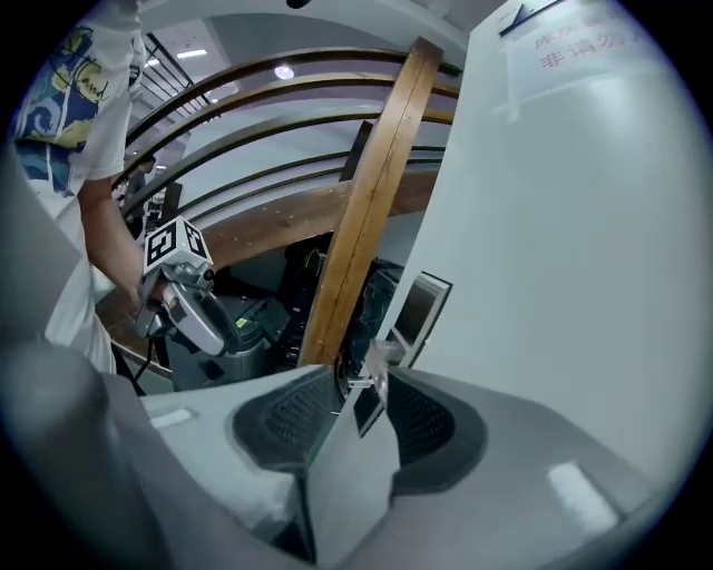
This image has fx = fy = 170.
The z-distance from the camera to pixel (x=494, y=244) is 14.0 cm.
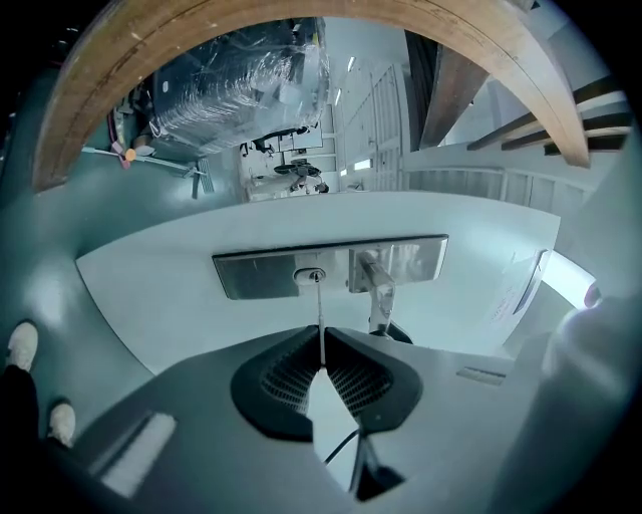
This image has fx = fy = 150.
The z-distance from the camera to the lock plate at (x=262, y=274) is 18.1 cm.
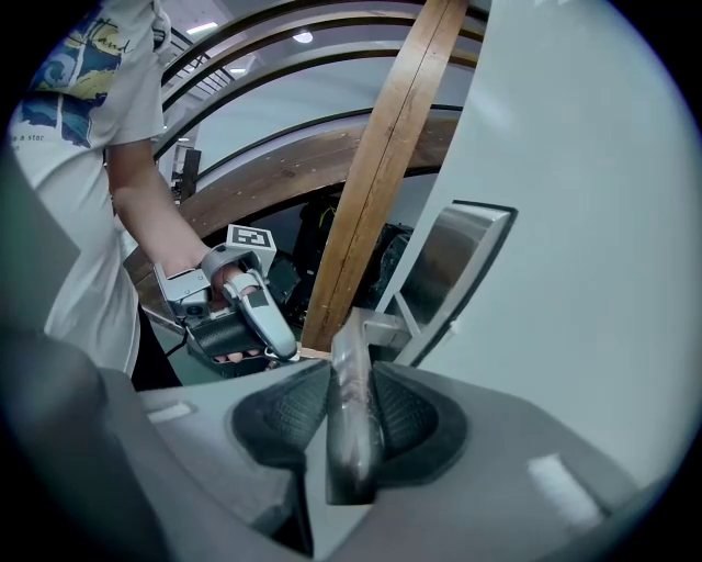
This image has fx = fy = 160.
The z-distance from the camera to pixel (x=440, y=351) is 9.9 cm.
